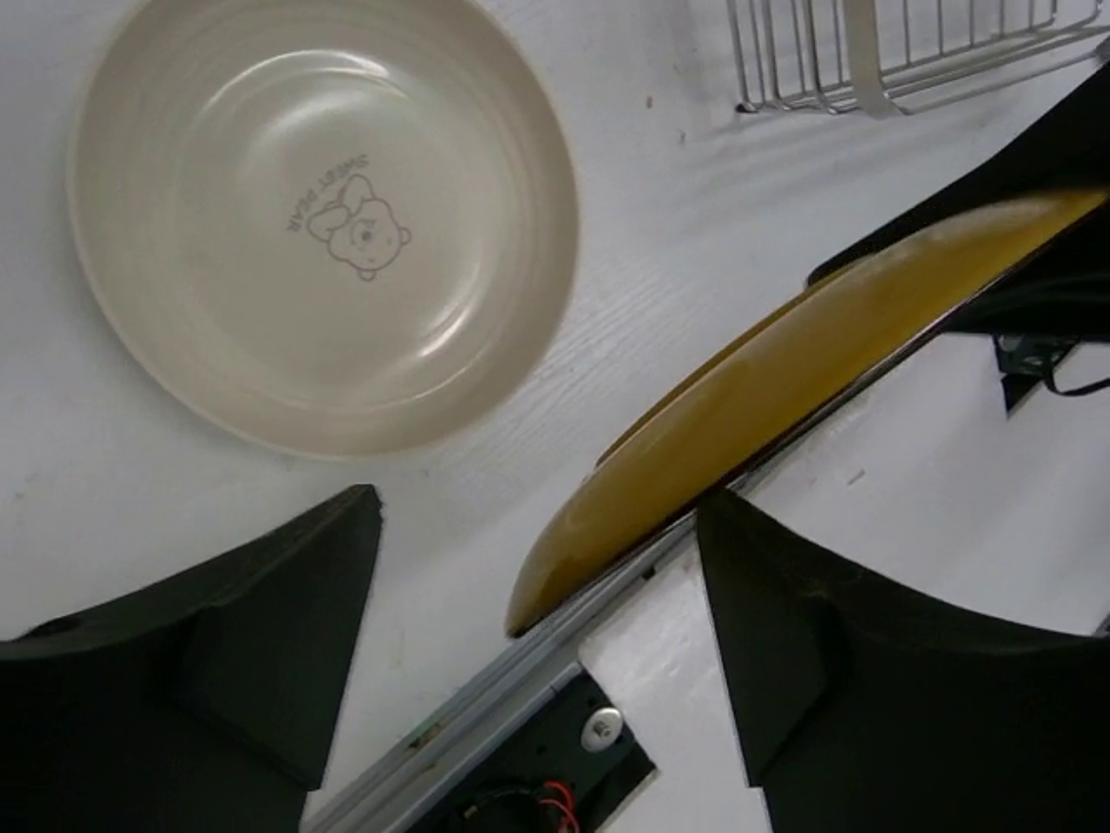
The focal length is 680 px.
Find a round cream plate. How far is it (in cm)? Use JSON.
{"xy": [325, 203], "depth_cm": 27.9}
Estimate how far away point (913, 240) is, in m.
0.12
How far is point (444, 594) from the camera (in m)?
0.35
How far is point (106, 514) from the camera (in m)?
0.27
